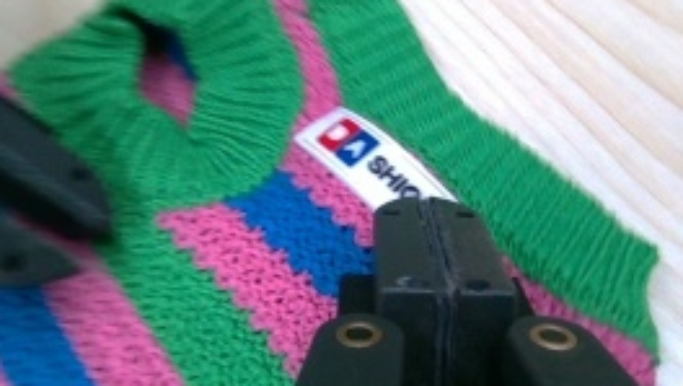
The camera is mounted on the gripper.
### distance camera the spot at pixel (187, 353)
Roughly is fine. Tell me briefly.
Around 11 centimeters.

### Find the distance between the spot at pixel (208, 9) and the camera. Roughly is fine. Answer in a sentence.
The camera is 13 centimeters from the spot at pixel (208, 9).

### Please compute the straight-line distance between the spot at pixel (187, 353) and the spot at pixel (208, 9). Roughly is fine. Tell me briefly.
8 centimeters

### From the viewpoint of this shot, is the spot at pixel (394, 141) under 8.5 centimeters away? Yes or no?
no

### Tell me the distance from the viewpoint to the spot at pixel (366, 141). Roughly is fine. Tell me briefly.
Looks like 12 centimeters.

